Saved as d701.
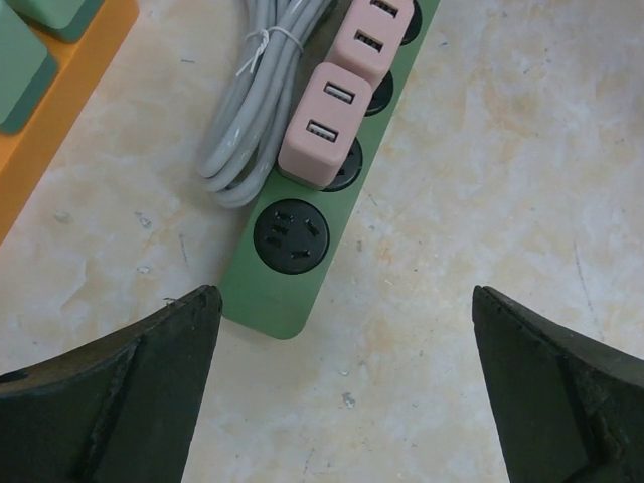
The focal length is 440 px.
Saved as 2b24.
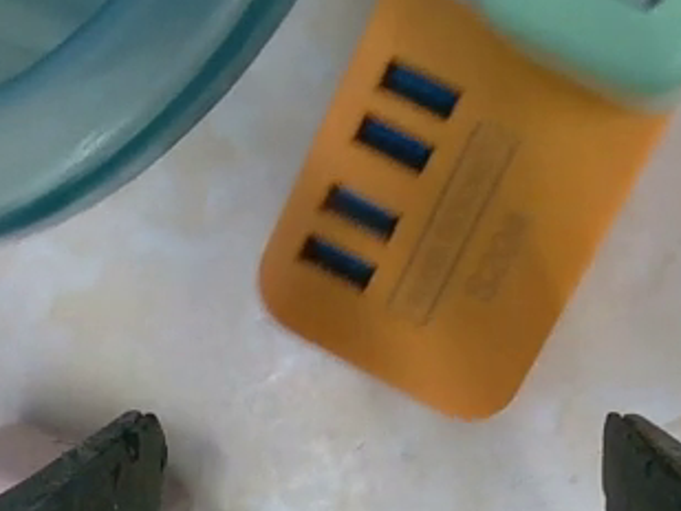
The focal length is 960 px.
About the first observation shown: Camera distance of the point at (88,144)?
0.229 m
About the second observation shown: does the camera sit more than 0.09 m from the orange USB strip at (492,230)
yep
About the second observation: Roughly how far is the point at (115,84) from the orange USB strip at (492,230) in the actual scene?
0.067 m
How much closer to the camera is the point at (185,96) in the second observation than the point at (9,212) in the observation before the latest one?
0.108 m
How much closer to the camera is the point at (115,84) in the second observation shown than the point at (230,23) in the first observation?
0.145 m
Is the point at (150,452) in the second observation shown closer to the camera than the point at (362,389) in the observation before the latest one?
yep
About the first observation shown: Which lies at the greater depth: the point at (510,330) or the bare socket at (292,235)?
the bare socket at (292,235)
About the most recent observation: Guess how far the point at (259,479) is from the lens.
0.201 m
